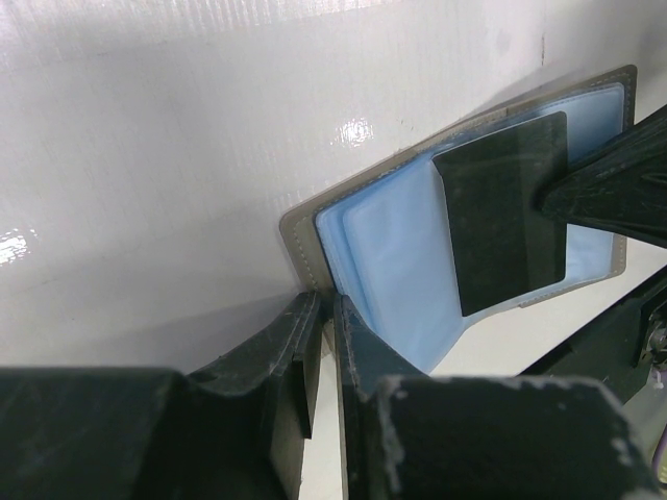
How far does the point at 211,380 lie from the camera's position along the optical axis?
71mm

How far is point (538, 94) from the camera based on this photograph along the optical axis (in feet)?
0.574

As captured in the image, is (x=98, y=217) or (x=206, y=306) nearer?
(x=98, y=217)

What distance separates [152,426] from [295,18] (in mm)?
112

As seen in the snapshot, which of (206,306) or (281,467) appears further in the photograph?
(206,306)

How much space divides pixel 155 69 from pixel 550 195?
0.473ft

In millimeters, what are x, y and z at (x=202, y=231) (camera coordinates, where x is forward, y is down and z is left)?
(120, -7, 40)

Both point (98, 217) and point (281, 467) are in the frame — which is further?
point (98, 217)

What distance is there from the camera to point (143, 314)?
0.390 ft

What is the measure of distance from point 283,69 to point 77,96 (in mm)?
52

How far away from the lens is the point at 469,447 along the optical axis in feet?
0.099

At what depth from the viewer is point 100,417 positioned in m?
0.032

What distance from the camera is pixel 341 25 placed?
119 millimetres

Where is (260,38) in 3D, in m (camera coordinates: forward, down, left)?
(0.109, -0.058, 0.021)

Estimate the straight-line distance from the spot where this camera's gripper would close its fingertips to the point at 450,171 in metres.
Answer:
0.067

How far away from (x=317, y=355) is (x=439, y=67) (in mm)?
110

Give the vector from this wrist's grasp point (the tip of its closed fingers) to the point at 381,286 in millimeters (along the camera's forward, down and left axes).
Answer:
(2, -4, -21)

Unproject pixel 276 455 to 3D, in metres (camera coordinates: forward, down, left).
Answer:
(0.070, 0.035, 0.011)

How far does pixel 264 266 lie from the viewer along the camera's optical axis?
0.440 ft

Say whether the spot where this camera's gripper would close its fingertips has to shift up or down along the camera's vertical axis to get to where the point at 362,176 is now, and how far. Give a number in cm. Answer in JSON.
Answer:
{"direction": "up", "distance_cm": 4.3}

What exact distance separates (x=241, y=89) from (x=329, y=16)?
3.4 cm

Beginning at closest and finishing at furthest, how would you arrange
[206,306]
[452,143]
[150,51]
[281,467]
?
[281,467] → [150,51] → [206,306] → [452,143]

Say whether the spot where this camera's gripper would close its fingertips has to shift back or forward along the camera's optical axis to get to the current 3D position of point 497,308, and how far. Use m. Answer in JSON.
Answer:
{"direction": "forward", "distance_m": 0.049}

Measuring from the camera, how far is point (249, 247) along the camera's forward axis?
0.424 feet

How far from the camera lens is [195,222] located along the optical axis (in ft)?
0.385

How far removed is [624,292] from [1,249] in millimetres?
367

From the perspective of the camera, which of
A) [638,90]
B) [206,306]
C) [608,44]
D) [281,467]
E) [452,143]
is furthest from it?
[638,90]
